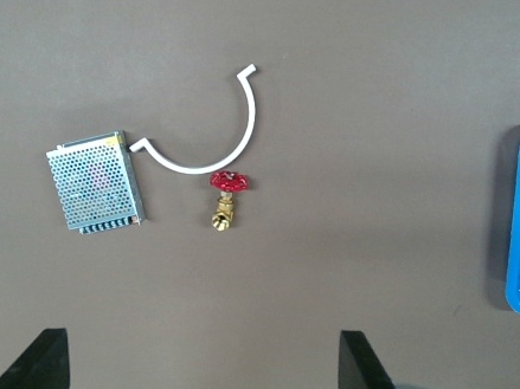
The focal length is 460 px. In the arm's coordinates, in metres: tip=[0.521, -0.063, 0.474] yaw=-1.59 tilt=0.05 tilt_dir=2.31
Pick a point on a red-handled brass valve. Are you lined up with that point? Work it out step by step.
Red-handled brass valve: at (230, 182)
Where the gripper would land: (236, 189)
Gap right in the image ~ -0.009 m
Gap up in the image ~ 0.008 m
Image right, in the arm's axes = (cos(yaw), sin(yaw)) = (cos(-1.59), sin(-1.59)) = (-0.019, -1.000)
Image up, in the arm's axes = (-sin(yaw), cos(yaw)) = (1.000, -0.019)
Move = gap right * image right + gap up * image up = -0.009 * (-0.019, -1.000) + 0.008 * (1.000, -0.019) = (0.008, 0.009) m
New position = tip + move = (0.521, -0.063) + (0.008, 0.009) = (0.529, -0.054) m
Distance to move = sqrt(0.008**2 + 0.009**2) = 0.012 m
Lined up (within 0.02 m)? 0.012 < 0.02, so yes
